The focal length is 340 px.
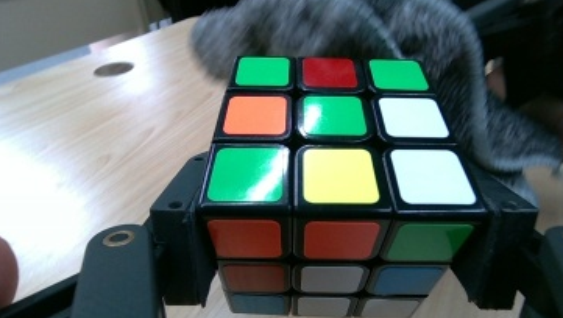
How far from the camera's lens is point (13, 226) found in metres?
0.227

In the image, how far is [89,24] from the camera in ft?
5.151

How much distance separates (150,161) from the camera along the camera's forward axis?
0.280 m

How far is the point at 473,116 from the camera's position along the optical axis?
130 millimetres

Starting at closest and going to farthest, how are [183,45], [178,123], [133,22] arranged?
[178,123] → [183,45] → [133,22]

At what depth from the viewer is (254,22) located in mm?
134

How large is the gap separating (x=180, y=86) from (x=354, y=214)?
371mm

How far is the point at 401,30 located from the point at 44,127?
0.346 metres

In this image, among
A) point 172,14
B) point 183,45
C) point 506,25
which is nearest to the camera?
point 506,25

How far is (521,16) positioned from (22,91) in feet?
1.579

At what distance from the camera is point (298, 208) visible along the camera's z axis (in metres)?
0.065

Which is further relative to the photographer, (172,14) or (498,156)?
(172,14)

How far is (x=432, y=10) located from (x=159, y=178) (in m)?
0.215

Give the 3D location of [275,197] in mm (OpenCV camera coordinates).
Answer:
(-1, 8, 67)

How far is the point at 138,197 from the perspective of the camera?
0.805ft

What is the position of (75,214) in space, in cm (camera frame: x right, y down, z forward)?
(-14.1, 3.8, 23.3)

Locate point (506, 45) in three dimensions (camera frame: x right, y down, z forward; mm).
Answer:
(83, -42, 124)

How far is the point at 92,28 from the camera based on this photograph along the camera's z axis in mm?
1590

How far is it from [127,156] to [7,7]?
1.469 meters

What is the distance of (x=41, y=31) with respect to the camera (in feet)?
4.650

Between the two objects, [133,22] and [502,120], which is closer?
[502,120]

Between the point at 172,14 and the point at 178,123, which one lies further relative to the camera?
the point at 172,14

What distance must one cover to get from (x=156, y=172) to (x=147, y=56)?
0.279m
